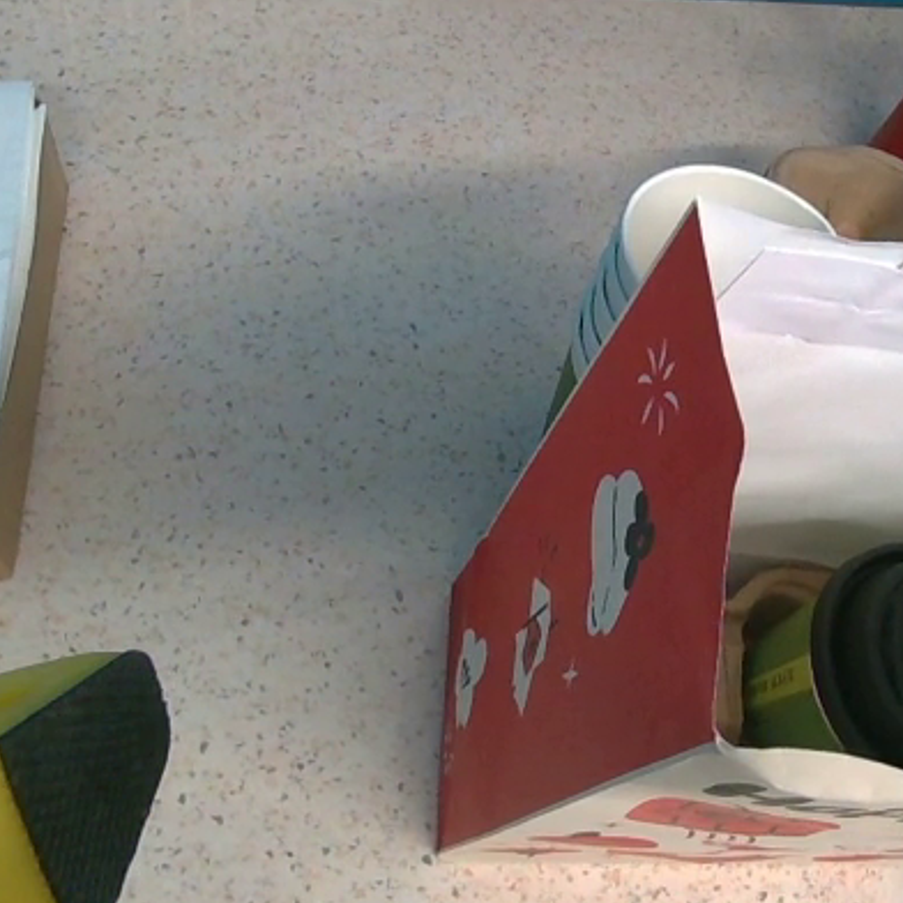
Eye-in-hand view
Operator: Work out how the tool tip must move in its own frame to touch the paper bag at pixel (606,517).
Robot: right: 0.2 cm, down: 5.4 cm and forward: 10.7 cm
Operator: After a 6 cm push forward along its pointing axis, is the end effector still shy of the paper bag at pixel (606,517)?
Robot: yes
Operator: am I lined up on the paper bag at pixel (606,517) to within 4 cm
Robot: no
